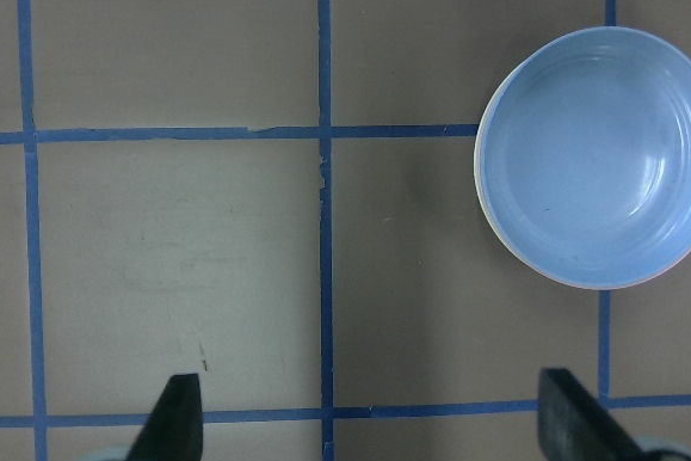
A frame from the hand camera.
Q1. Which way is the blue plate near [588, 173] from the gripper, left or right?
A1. right

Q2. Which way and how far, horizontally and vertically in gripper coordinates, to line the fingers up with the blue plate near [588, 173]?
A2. right by 210mm, up by 32mm

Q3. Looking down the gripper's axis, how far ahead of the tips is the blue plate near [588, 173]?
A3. 316mm

